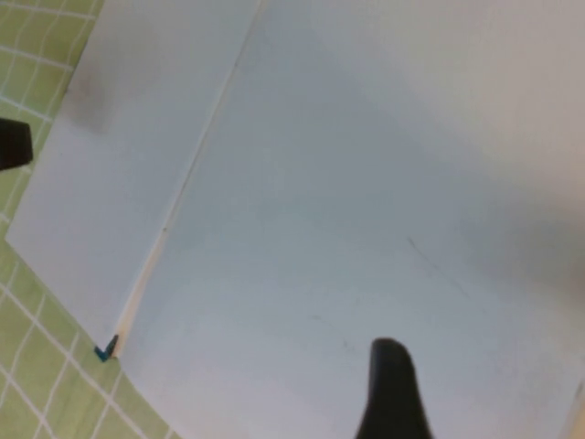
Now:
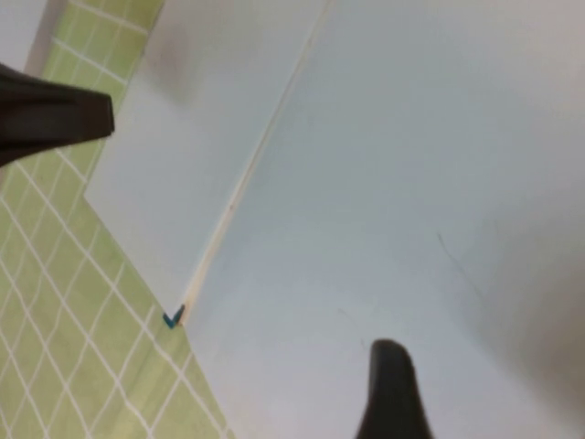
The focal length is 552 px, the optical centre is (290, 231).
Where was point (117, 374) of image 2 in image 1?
[42, 411]
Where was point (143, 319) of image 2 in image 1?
[68, 348]
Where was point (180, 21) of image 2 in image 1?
[100, 54]
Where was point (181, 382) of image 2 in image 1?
[110, 408]
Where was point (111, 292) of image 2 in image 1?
[33, 325]
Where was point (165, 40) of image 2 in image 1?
[86, 73]
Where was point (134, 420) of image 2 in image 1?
out of view
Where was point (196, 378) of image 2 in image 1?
[127, 400]
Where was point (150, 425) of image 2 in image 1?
out of view
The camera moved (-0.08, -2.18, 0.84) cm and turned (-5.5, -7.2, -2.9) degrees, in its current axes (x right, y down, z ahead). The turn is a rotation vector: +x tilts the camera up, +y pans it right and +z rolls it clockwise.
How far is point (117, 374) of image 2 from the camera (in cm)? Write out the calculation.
Same point in image 1: (42, 411)
Lens distortion: small
Without the rotation = (42, 411) rotated by (5.5, 7.2, 2.9) degrees = (119, 337)
Parallax in y = 337 - 374 = -37 px
Pixels from centre = 337 - 231 = 106 px
Depth = (focal length * move down - pixels from centre * move ahead) / parallax = (552 * (-2.18) - 106 * 0.84) / (-37) = (-1203.36 - 89.04) / (-37) = -1292.4 / (-37) = 34.9 cm
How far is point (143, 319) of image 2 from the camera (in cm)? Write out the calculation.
Same point in image 1: (68, 348)
Lens distortion: small
Without the rotation = (68, 348) rotated by (5.5, 7.2, 2.9) degrees = (144, 281)
Parallax in y = 281 - 319 = -38 px
Pixels from centre = 281 - 231 = 50 px
Depth = (focal length * move down - pixels from centre * move ahead) / parallax = (552 * (-2.18) - 50 * 0.84) / (-38) = (-1203.36 - 42) / (-38) = -1245.36 / (-38) = 32.8 cm
